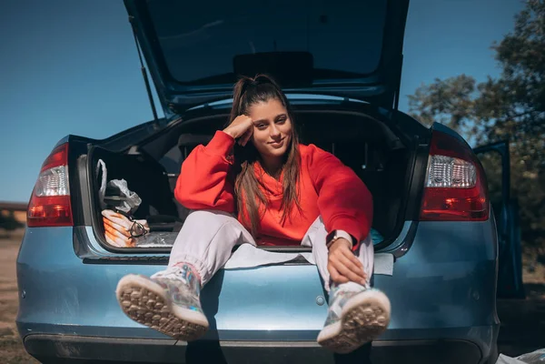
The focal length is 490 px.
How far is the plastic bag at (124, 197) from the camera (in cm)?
223.7
